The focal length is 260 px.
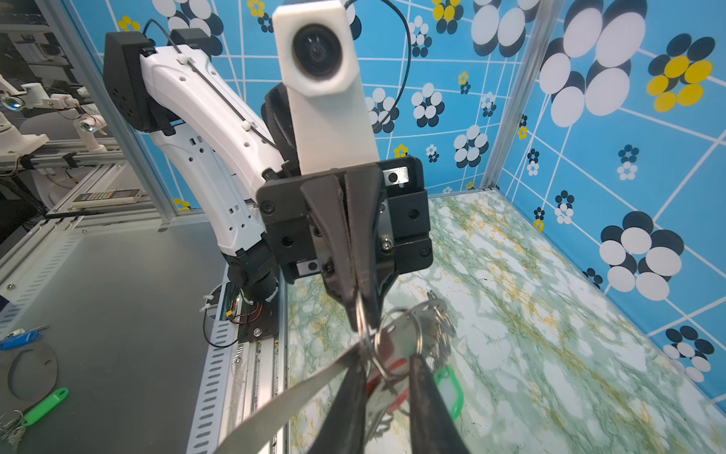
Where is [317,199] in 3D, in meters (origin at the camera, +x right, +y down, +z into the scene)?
(-0.022, -0.013, 0.134)

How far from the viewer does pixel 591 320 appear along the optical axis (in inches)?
20.60

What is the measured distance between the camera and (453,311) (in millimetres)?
542

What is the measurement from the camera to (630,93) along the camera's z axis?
0.495 m

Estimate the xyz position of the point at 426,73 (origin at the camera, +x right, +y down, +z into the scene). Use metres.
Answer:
(0.174, -0.385, 0.673)

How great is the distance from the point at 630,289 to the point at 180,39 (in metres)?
0.921

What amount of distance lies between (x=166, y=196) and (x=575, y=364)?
0.997m

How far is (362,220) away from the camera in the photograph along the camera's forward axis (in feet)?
0.386

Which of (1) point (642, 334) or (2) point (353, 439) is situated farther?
(1) point (642, 334)

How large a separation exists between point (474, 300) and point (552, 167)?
0.448 m

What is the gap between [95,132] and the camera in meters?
0.956

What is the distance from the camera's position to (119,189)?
832 millimetres

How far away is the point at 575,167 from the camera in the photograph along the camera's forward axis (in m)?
0.627

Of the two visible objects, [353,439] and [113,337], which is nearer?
[353,439]

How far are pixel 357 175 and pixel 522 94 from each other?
84.1 cm

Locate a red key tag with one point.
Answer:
[397, 363]

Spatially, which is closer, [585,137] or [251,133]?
[251,133]

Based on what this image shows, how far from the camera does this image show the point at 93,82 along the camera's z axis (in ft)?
1.797
